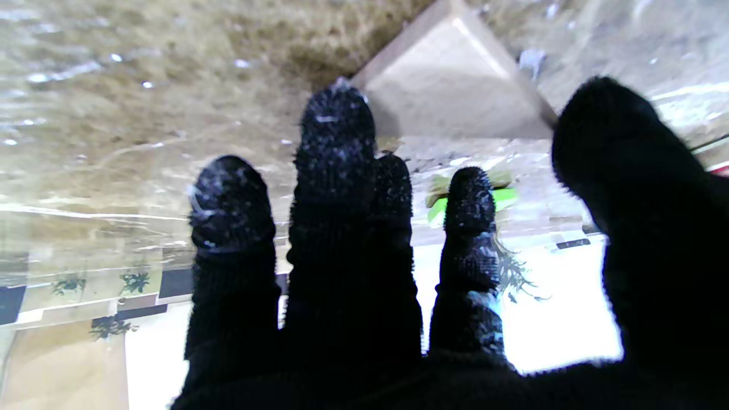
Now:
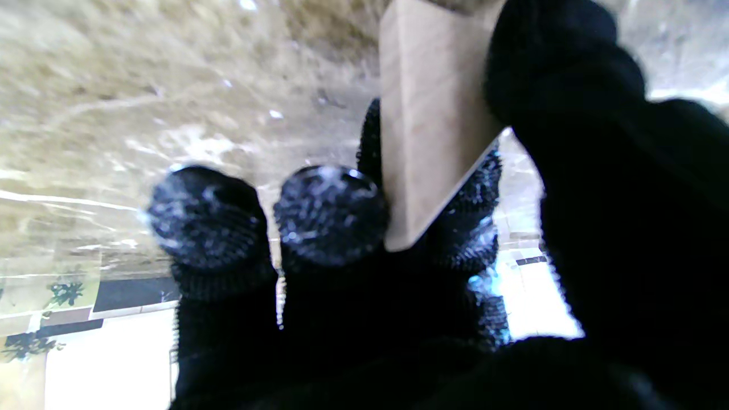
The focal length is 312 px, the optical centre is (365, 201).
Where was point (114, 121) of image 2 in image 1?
[149, 158]
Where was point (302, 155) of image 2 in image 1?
hidden
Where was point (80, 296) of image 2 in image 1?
[147, 284]
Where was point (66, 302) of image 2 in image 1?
[136, 289]
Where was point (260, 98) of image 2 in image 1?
[269, 131]
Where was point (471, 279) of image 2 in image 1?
[470, 292]
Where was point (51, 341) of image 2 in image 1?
[127, 324]
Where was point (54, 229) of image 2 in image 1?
[117, 236]
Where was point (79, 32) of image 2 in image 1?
[108, 100]
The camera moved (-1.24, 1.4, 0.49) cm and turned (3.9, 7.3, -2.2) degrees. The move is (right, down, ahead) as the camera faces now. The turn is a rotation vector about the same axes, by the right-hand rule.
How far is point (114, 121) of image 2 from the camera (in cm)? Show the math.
Same point in image 1: (149, 158)
Lens distortion: small
Corrected for the turn = (149, 158) rotated by (-3.9, -7.3, 2.2) degrees = (88, 166)
Disparity in y = 166 - 121 = 45 px
Pixels from centre = 166 - 201 = -35 px
Depth = (focal length * move down - pixels from centre * move ahead) / disparity = (312 * 1.4 - (-35) * 0.49) / 45 = (436.8 - (-17.15)) / 45 = 453.95 / 45 = 10.1 cm
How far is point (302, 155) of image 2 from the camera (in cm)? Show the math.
Same point in image 1: hidden, so can't triangulate
Estimated depth: about 13.6 cm
